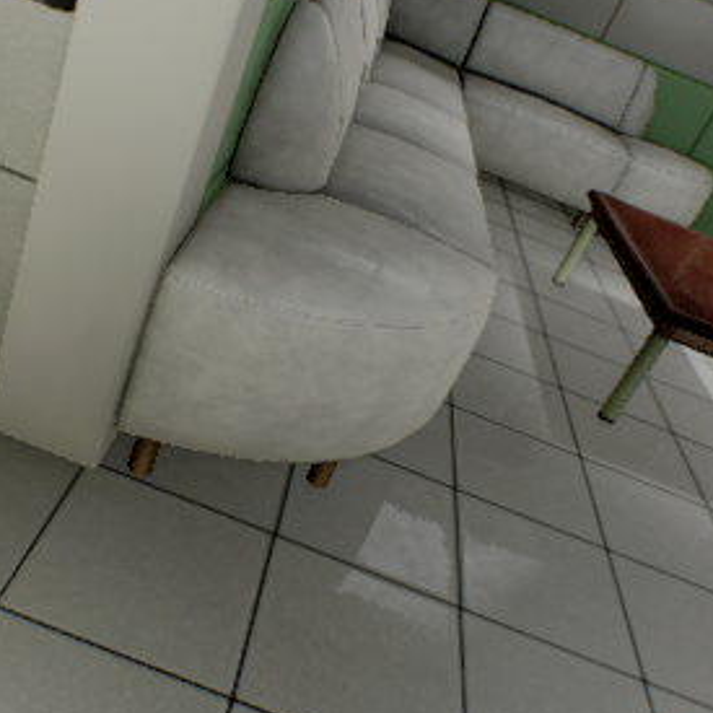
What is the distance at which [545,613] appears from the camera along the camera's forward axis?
225 cm

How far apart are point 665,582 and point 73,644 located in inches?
70.7

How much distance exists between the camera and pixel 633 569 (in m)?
2.60

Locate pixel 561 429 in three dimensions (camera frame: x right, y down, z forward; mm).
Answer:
(748, 266, 3203)

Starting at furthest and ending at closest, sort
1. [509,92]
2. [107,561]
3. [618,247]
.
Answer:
1. [509,92]
2. [618,247]
3. [107,561]

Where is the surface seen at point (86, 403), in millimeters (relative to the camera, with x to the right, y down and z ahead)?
(-644, 108, 1909)

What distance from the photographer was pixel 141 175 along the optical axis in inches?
64.8

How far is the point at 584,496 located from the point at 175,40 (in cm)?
202

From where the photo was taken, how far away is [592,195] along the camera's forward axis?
442 centimetres

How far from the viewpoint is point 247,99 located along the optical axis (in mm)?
2303

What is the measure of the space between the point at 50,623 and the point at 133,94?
1.05 metres

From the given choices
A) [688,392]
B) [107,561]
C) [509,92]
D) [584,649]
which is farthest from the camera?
[509,92]

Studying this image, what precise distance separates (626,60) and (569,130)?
3.06 feet

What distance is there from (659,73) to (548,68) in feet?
2.92

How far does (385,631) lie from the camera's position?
1956mm

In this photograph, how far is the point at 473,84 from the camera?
5.67 m

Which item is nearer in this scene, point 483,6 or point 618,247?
point 618,247

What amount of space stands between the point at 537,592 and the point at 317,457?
2.38 feet

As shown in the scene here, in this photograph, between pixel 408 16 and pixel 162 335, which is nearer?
pixel 162 335

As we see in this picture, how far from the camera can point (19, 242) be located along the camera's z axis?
1765 millimetres

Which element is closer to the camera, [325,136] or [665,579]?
[325,136]

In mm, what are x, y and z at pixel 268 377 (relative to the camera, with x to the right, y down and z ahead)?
(-210, 45, 1883)

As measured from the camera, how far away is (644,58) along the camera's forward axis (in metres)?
6.22
